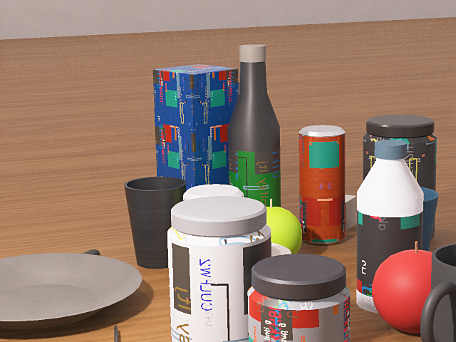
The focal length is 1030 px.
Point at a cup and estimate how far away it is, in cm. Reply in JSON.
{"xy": [152, 216], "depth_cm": 110.6}
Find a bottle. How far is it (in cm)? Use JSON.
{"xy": [386, 215], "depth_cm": 95.4}
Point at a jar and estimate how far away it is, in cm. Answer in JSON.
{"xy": [214, 266], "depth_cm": 79.5}
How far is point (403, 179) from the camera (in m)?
0.96
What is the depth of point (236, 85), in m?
1.21
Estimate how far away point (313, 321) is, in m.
0.75
